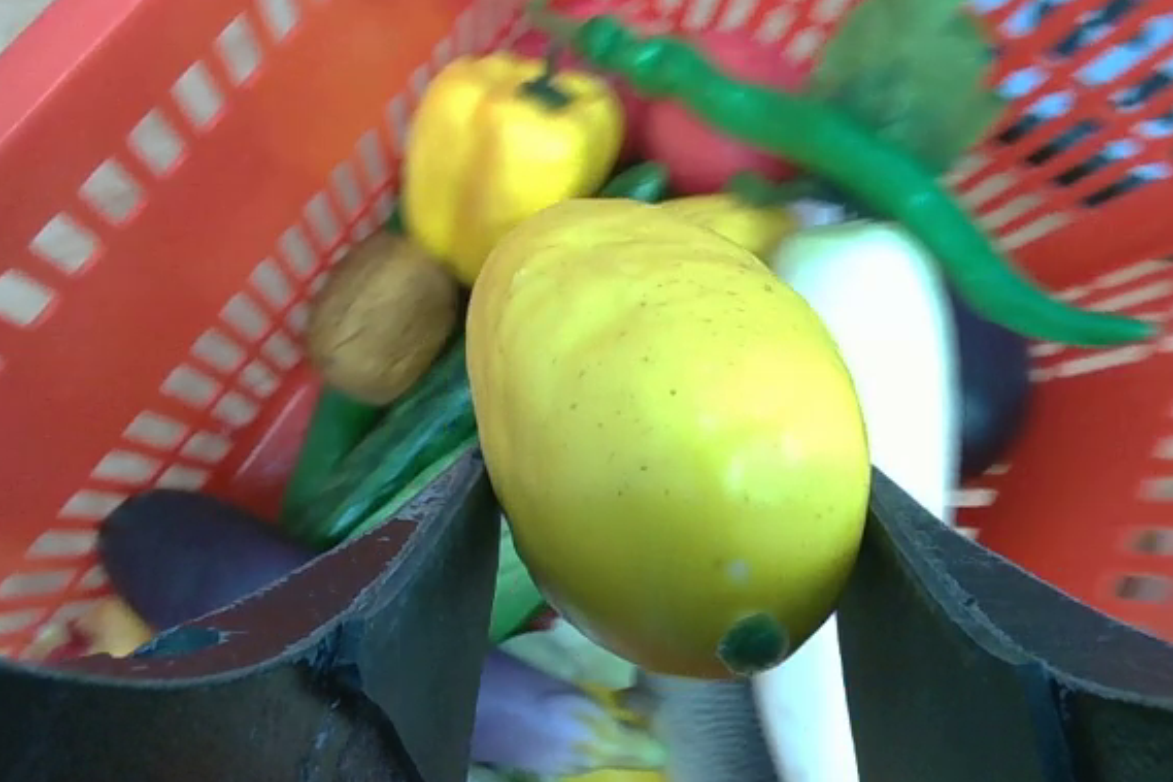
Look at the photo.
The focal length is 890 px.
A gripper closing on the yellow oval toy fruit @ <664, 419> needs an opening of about 5 centimeters.
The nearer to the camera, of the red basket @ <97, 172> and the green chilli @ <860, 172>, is the red basket.
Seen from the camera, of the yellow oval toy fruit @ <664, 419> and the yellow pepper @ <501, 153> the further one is the yellow pepper.
